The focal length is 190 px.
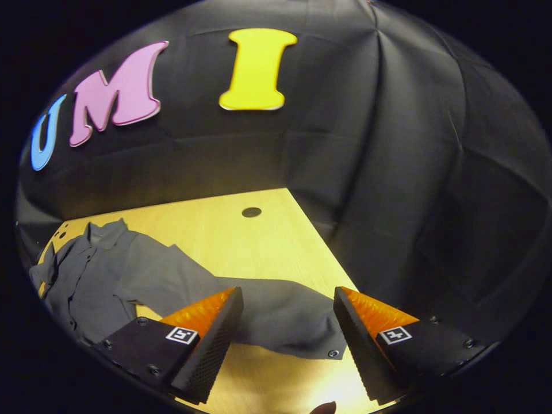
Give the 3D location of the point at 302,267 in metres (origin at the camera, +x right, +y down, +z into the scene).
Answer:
(0.046, 0.122, 0.311)

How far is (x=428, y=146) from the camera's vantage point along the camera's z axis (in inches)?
13.32

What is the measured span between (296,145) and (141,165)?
1.596 ft

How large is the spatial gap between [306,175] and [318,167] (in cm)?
5.5

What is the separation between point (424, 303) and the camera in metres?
0.37

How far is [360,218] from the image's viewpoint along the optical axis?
568 millimetres

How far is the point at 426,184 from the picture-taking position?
0.37 meters

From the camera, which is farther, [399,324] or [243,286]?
[243,286]

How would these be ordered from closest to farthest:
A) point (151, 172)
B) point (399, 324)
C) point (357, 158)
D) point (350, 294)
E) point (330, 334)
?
point (399, 324) → point (350, 294) → point (330, 334) → point (151, 172) → point (357, 158)

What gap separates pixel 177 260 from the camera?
1.082 ft

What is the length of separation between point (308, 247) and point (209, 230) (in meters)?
0.24

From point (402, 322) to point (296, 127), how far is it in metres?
0.54

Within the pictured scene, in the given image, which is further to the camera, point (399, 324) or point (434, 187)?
point (434, 187)

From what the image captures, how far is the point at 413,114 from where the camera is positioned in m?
0.34

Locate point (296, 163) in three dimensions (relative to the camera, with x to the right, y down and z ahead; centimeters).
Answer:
(6.5, -16.0, 57.8)

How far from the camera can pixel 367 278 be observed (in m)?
0.58

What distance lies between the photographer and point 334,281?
27.5 cm

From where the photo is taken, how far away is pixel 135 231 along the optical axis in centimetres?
40.5

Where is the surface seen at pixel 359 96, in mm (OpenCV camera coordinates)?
(238, -373, 411)

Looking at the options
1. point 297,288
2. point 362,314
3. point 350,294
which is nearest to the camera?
point 362,314

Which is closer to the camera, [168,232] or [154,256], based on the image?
[154,256]

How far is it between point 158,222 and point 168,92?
0.41m

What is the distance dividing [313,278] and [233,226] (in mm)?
243
